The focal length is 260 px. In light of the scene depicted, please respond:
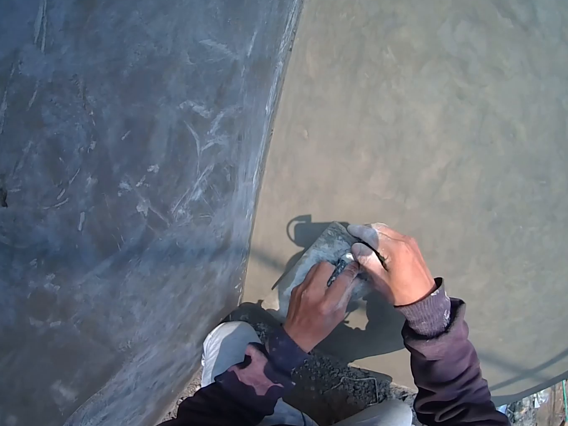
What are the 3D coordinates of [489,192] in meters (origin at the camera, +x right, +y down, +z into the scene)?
(0.297, -0.038, 0.286)

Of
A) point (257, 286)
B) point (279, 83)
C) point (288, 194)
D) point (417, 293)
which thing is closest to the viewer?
point (417, 293)

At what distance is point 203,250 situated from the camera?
0.39 metres

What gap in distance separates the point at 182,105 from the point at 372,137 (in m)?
0.26

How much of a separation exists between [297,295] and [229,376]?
0.15m

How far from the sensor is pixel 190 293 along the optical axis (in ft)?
1.37

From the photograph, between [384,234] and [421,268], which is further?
[384,234]

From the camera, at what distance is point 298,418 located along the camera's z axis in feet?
1.47

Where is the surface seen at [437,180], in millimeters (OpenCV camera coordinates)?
(223, -52, 328)

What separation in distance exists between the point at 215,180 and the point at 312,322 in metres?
0.22

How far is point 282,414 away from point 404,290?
42.7 cm

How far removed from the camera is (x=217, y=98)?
244mm

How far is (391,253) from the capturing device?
0.26 meters

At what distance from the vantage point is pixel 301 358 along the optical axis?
304 mm

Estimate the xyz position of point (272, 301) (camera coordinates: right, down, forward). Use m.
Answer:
(-0.024, 0.177, 0.493)

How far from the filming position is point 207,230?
0.38m

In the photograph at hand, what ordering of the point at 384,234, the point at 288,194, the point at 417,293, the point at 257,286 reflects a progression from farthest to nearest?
the point at 257,286, the point at 288,194, the point at 384,234, the point at 417,293

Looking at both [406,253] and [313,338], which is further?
[313,338]

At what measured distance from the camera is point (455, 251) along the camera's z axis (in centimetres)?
36.9

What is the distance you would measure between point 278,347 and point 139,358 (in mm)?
237

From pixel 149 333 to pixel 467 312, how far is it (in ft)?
2.00

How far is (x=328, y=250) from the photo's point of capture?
353 mm

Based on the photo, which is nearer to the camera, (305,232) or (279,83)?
(279,83)
